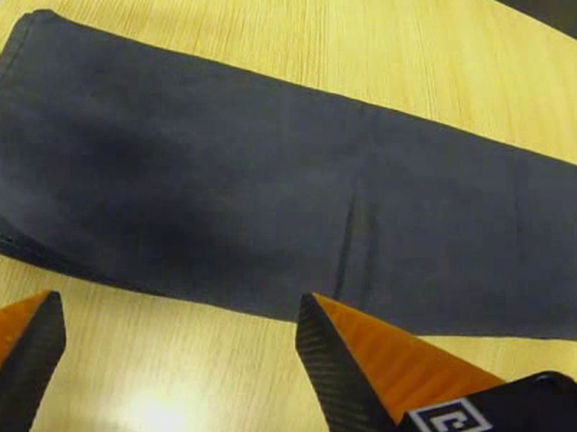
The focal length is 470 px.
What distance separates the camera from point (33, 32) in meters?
0.27

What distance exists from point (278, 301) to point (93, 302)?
0.373 feet

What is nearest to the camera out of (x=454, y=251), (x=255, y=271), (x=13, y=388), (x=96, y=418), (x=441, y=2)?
(x=13, y=388)

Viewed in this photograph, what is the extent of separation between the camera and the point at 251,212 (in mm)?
303

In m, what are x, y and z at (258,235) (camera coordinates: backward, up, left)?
(-0.300, -0.015, 0.019)

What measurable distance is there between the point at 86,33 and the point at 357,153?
23.0 centimetres

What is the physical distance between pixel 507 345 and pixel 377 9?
0.38m

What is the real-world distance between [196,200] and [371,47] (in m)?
0.23

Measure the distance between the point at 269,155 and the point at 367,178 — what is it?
79mm

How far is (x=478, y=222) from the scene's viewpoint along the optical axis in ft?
1.22

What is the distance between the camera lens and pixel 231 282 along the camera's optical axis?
0.28 metres

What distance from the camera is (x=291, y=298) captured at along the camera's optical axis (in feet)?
0.97

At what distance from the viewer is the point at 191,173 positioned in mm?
293

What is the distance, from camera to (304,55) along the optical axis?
0.36m

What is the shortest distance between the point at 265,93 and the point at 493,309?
277mm

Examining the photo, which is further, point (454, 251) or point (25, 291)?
point (454, 251)

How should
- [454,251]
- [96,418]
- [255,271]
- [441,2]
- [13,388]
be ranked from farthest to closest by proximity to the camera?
[441,2]
[454,251]
[255,271]
[96,418]
[13,388]

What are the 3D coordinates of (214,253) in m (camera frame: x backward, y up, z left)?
(-0.285, -0.028, 0.045)

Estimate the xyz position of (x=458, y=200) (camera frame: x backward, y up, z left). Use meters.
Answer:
(-0.369, 0.008, -0.144)

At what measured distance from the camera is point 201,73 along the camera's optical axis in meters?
0.32

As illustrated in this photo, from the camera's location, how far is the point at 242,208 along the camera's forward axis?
11.86 inches

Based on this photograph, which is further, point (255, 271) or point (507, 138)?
point (507, 138)

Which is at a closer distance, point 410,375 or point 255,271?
point 410,375
